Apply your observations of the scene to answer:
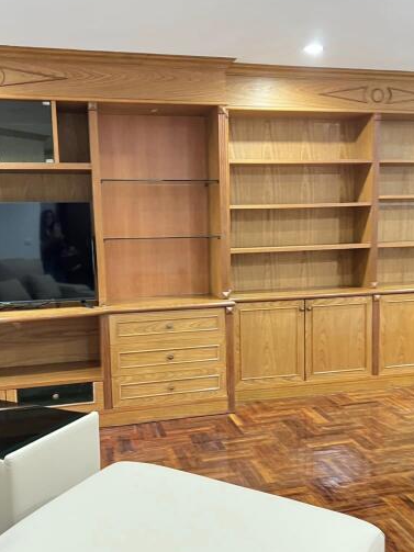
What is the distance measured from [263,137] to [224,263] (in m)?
1.05

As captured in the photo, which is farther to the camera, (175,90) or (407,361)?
(407,361)

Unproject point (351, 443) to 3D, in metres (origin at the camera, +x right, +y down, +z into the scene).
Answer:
(0.83, 0.96, 3.13)

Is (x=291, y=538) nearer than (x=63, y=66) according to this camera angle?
Yes

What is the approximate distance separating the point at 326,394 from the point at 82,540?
9.18ft

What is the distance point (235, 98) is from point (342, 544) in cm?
295

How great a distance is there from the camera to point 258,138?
161 inches

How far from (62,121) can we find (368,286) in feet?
8.03

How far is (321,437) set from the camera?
325cm

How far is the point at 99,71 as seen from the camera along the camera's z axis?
3.40 m

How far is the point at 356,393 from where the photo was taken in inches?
159

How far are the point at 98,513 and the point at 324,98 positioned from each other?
3.17 metres

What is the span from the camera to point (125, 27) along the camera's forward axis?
9.57 feet

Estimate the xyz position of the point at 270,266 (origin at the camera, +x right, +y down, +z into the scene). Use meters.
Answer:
(0.48, -0.07, 4.19)

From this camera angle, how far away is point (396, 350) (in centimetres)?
410

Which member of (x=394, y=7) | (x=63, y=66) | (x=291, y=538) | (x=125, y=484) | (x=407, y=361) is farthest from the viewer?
(x=407, y=361)

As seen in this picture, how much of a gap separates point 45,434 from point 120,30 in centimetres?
208

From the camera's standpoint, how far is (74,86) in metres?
3.38

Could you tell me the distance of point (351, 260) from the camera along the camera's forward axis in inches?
170

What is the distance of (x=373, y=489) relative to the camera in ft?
8.46

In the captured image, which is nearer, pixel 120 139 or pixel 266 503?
pixel 266 503

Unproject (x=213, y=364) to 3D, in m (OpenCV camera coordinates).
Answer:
(0.04, 0.59, 3.66)

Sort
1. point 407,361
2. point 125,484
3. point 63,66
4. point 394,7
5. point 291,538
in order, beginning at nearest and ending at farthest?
point 291,538 → point 125,484 → point 394,7 → point 63,66 → point 407,361
